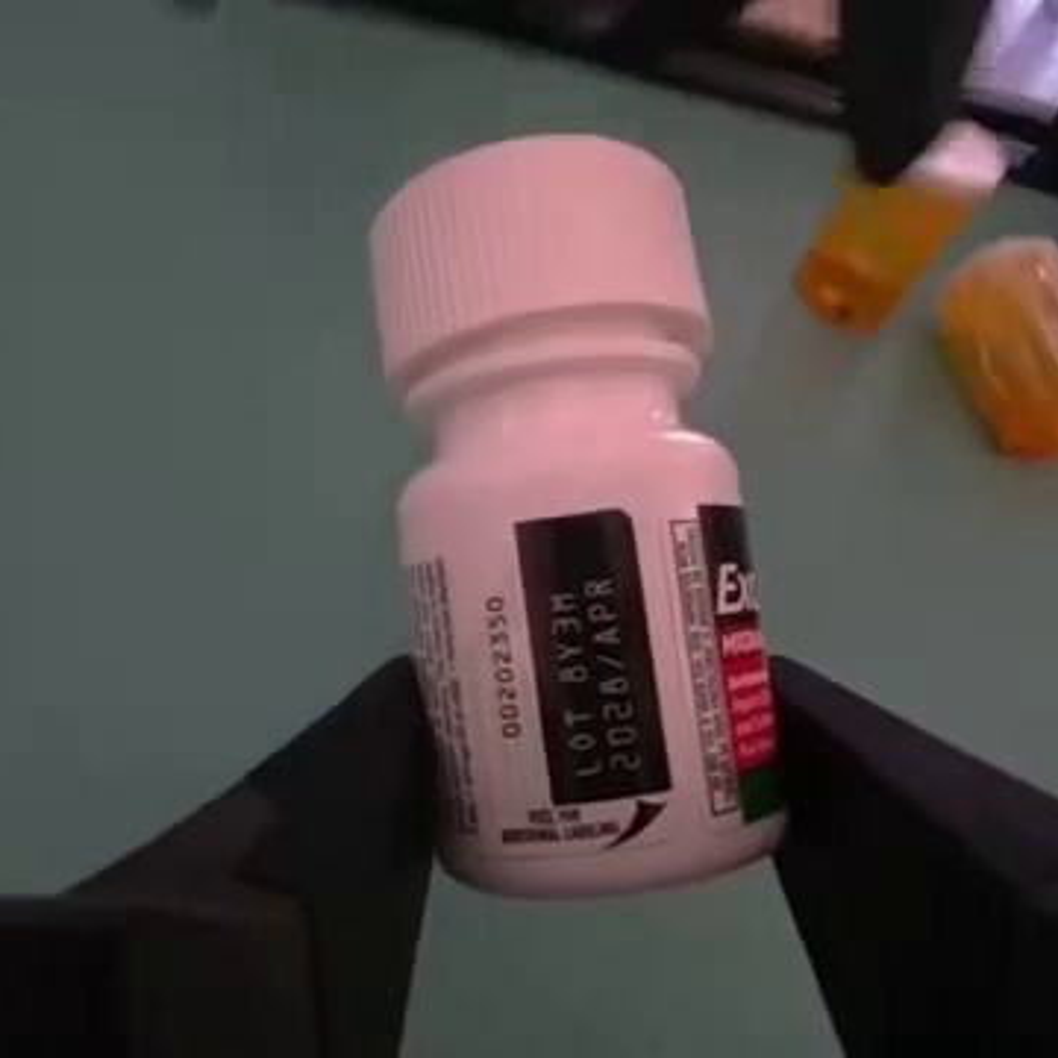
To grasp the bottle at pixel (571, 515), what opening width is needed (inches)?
About 1.3 inches.
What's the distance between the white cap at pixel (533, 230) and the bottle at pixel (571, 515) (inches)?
approx 1.1 inches
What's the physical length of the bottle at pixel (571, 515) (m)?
I'd put the bottle at pixel (571, 515) at 0.071 metres.
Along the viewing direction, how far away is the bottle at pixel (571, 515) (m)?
0.086 metres, roughly.
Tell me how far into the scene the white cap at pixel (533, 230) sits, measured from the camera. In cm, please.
That's 9.0 centimetres.
